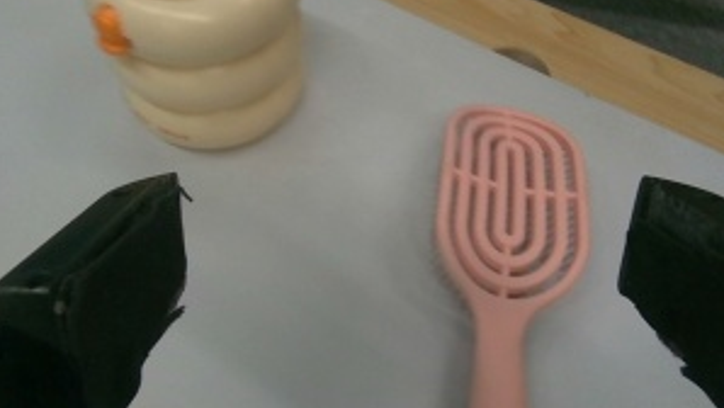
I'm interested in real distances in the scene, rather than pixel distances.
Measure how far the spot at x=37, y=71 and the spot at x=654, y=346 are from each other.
Around 37.5 cm
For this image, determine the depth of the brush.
Around 26.2 cm
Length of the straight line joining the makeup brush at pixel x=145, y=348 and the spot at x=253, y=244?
Not found
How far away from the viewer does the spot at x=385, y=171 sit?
Around 29.9 cm
